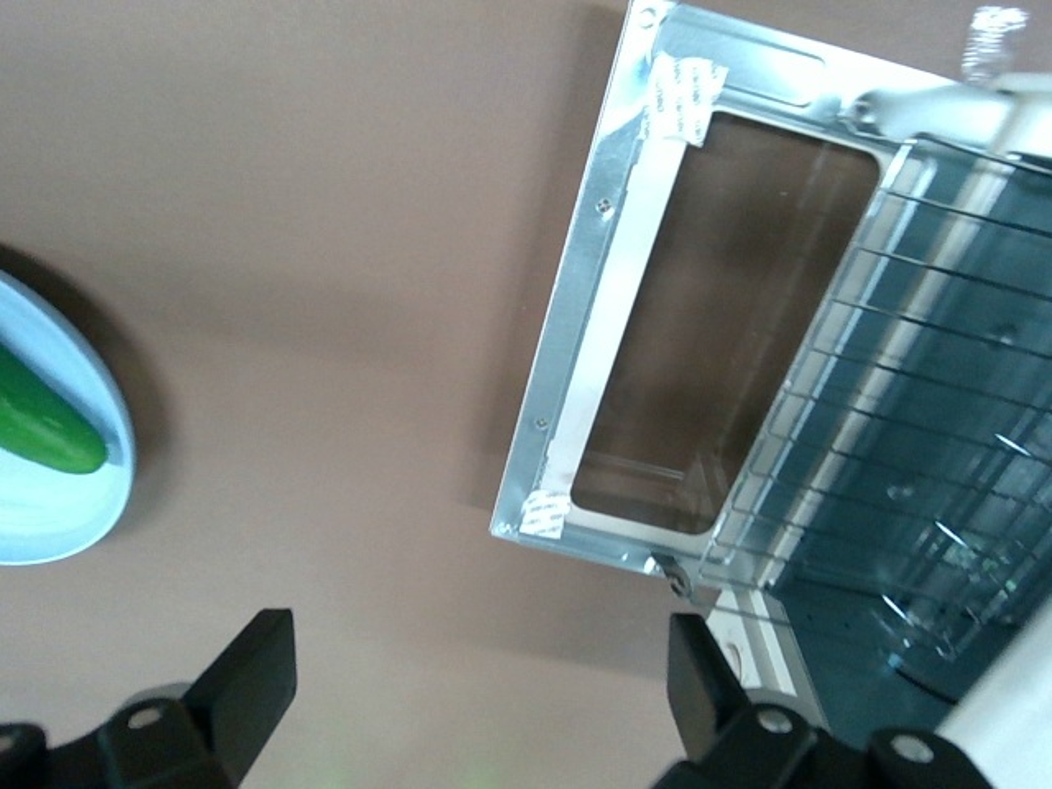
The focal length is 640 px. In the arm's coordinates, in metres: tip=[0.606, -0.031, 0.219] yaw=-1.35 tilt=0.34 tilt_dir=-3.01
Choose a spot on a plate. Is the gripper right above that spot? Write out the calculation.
Plate: at (56, 513)
Spot straight below the gripper: (528, 309)
Offset right in the image ≈ -0.316 m
Offset up in the image ≈ -0.135 m
Image right, in the arm's axes = (cos(yaw), sin(yaw)) = (cos(-1.35), sin(-1.35)) = (0.219, -0.976)
Image up, in the arm's axes = (-sin(yaw), cos(yaw)) = (0.976, 0.219)
Move = offset right * image right + offset up * image up = -0.316 * (0.219, -0.976) + (-0.135) * (0.976, 0.219) = (-0.201, 0.279) m
Goal = tip + move = (0.606, -0.031) + (-0.201, 0.279) = (0.405, 0.248) m
Distance to move = sqrt((-0.201)^2 + 0.279^2) = 0.344 m
Lined up (within 0.02 m)? 0.344 >= 0.02, so no
